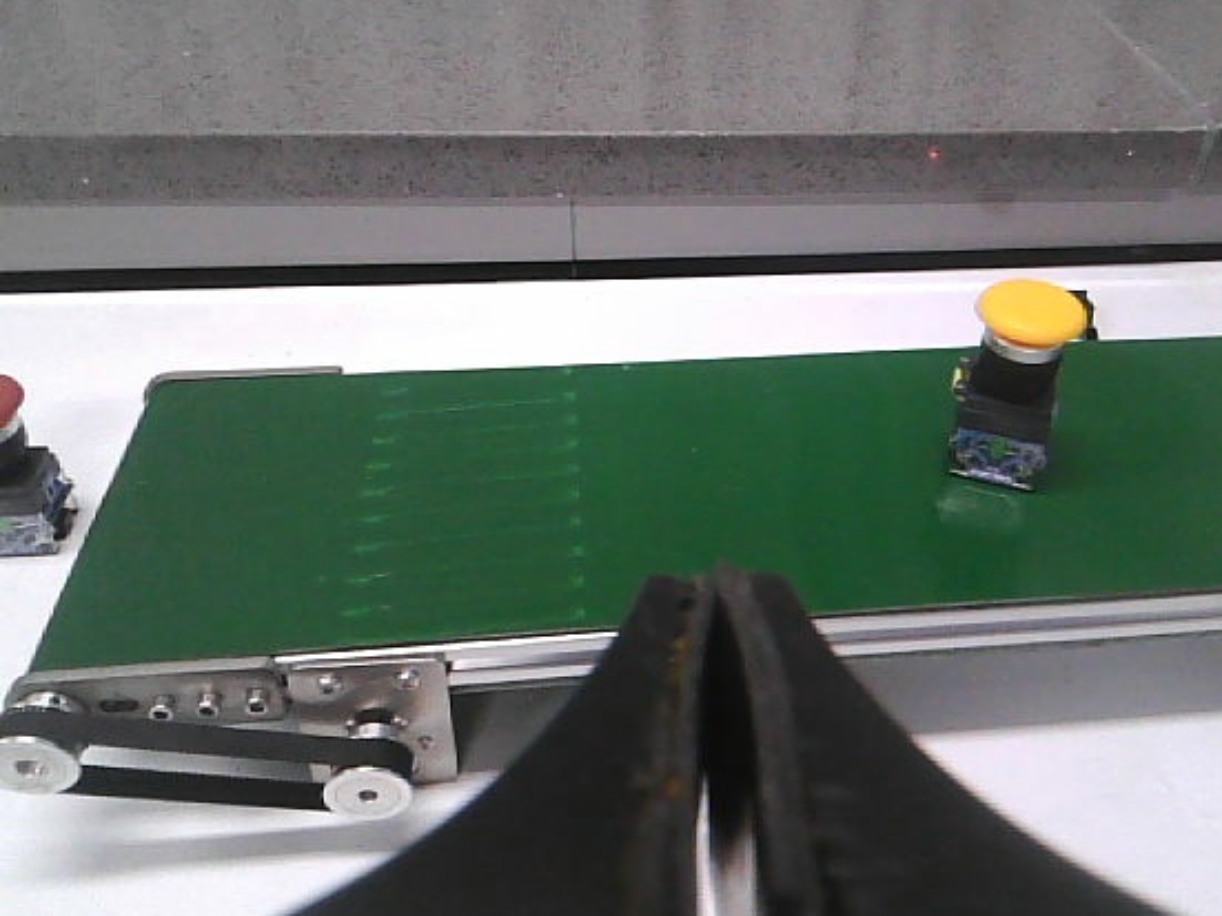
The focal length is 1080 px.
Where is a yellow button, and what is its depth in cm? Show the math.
Location: (1036, 313)
Endpoints: (979, 313), (1085, 313)
Apparent size = 1085 - 979 = 106 px
True size ≈ 3.8 cm
Distance = focal length * true size / apparent size = 1080 * 3.8 / 106 = 38.7 cm
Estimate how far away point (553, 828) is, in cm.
6.8
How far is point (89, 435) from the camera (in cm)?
52.8
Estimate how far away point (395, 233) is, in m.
0.63
